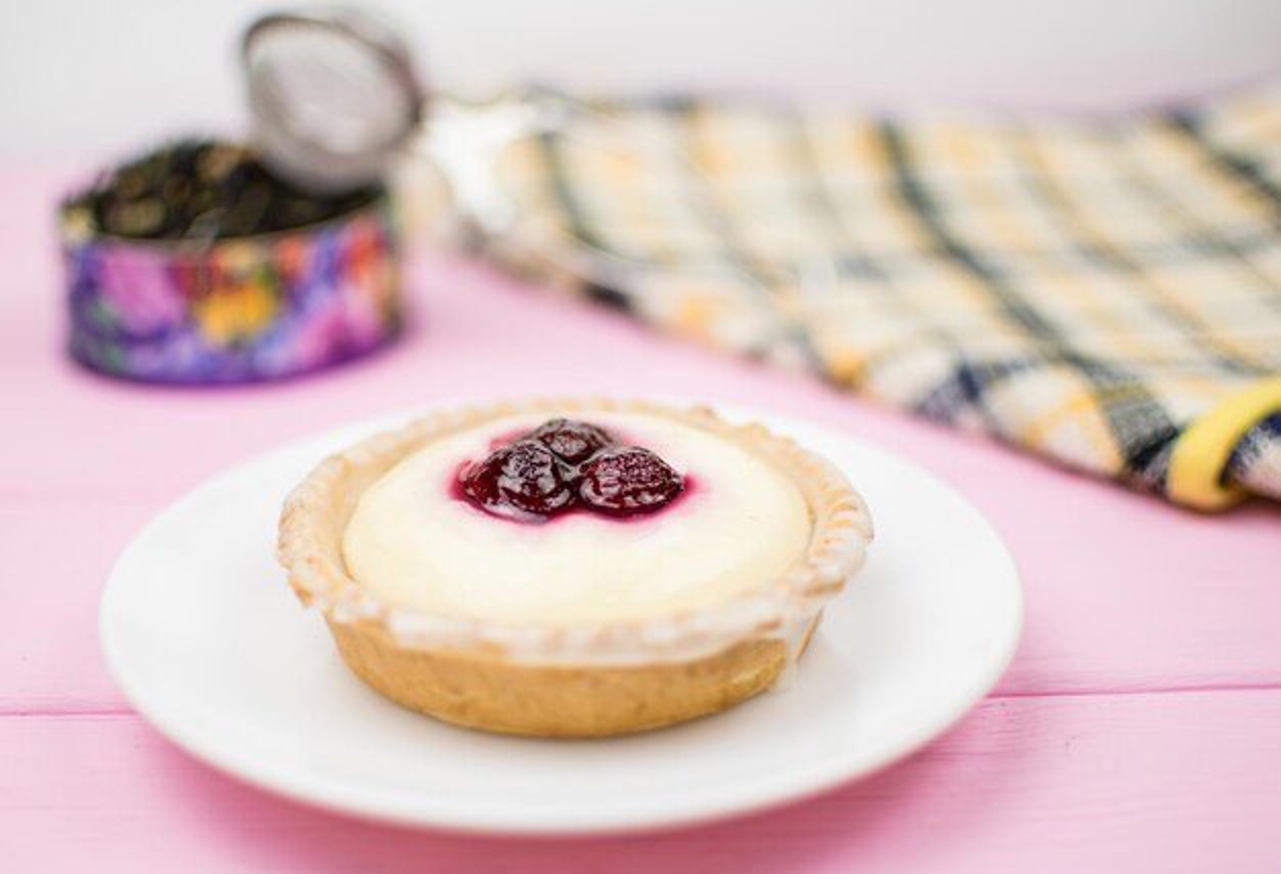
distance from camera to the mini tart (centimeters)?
Approx. 36.8 cm
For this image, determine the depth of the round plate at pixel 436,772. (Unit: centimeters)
Approx. 36.7 cm
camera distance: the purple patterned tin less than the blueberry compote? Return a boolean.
False
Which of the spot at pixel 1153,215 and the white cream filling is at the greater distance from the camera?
The spot at pixel 1153,215
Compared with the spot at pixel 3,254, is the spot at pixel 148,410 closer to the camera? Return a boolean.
True
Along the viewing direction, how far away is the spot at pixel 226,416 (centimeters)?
Approx. 55.3 cm
